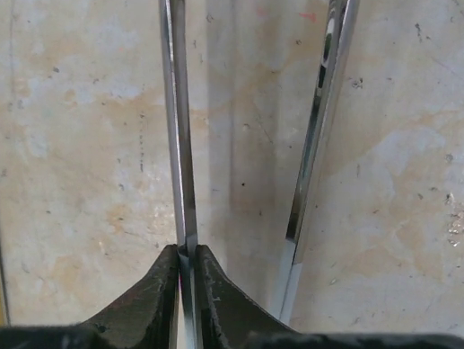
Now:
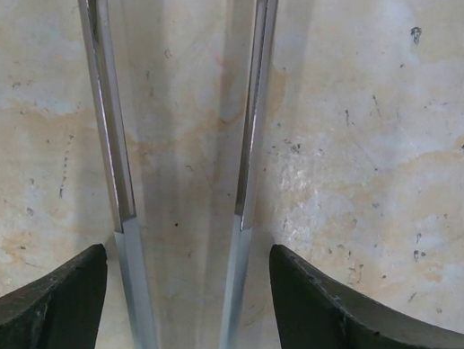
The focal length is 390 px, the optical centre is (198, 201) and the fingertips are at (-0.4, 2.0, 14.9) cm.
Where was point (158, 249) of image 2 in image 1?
[229, 211]
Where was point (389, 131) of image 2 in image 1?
out of view
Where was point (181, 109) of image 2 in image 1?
[230, 68]
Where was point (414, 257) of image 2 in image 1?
out of view
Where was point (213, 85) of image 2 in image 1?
[256, 37]
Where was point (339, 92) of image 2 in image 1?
[404, 4]
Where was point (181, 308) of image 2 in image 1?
[259, 267]
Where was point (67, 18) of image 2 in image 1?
[123, 11]
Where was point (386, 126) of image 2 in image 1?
out of view
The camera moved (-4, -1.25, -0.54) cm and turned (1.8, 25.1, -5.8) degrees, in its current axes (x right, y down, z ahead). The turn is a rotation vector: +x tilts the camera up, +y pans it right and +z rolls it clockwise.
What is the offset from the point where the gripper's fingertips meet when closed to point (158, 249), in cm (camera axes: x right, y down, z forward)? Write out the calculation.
Match in image 1: (229, 211)
Lens distortion: small
Corrected for the turn = (229, 211) rotated by (-1.8, -25.1, 5.8) degrees = (50, 219)
Shift in x = 50 - 158 = -108 px
Pixels from centre = 50 - 198 = -148 px
Depth = (focal length * move right - pixels from centre * move ahead) / shift = (390 * (-4) - (-148) * (-0.54)) / (-108) = (-1560 - 79.92) / (-108) = -1639.92 / (-108) = 15.2 cm
Right of the camera = (x - centre x) * depth / focal length = (158 - 198) * 15.2 / 390 = -1.6 cm
Down from the camera = (y - centre y) * depth / focal length = (249 - 201) * 15.2 / 390 = 1.9 cm
Offset = (right, down, depth) - fingertips = (-1.6, 1.9, 15.2) - (-0.4, 2.0, 14.9) = (-1.2, -0.1, 0.3) cm
Between the fingers? yes
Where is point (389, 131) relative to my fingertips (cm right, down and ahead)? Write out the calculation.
Match in image 1: out of view, so can't triangulate
Estimated depth: about 14.6 cm
Right of the camera = (x - centre x) * depth / focal length = (389 - 198) * 14.6 / 390 = 7.2 cm
Down from the camera = (y - centre y) * depth / focal length = (131 - 201) * 14.6 / 390 = -2.6 cm
Offset = (right, down, depth) - fingertips = (7.2, -2.6, 14.6) - (-0.4, 2.0, 14.9) = (7.6, -4.6, -0.3) cm
Between the fingers? no
